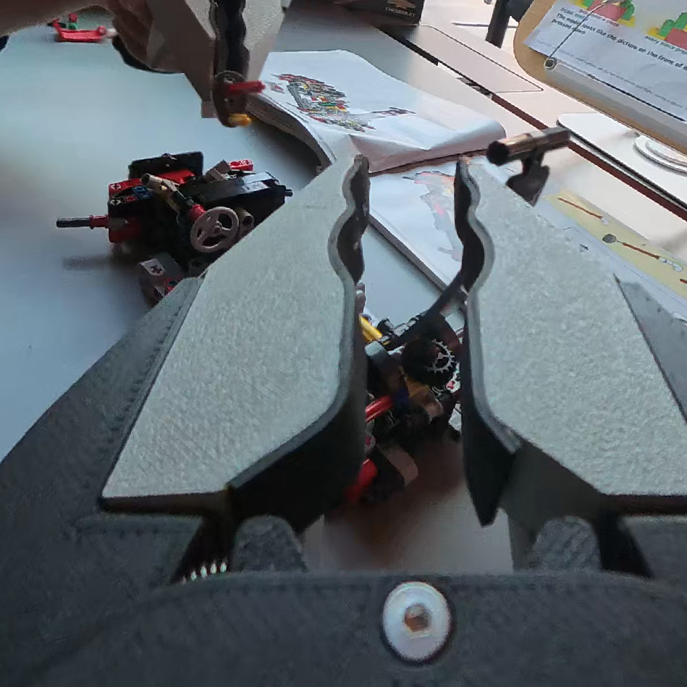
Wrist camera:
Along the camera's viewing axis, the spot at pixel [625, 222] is 44.0 cm out.
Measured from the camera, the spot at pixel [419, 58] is 67.8 cm away.
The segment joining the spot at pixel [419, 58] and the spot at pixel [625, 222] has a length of 38.0 cm.
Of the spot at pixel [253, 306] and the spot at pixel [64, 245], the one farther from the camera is the spot at pixel [64, 245].
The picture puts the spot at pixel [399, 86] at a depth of 56.1 cm.
